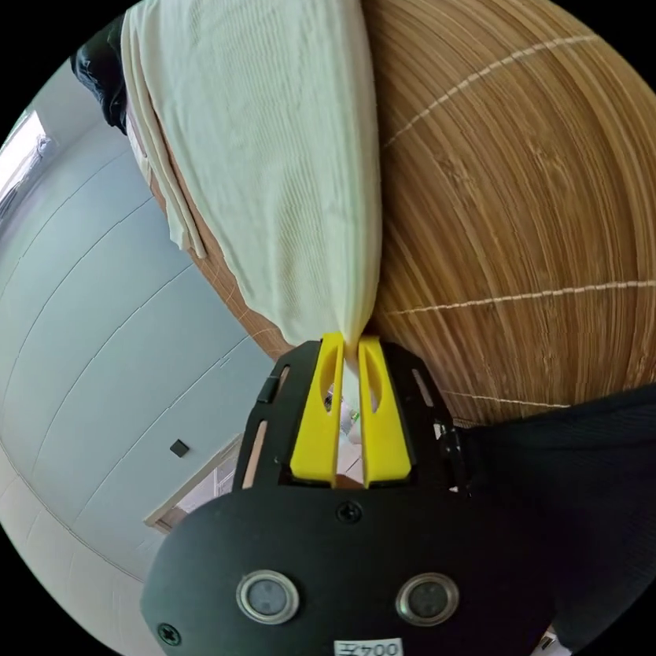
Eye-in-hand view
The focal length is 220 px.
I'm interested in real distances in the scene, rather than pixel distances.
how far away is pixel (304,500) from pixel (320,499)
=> around 0.4 centimeters
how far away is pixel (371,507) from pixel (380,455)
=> around 2.1 centimeters
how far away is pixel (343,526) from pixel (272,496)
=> around 2.0 centimeters
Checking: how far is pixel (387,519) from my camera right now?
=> around 4.1 centimeters
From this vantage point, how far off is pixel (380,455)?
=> around 6.3 centimeters
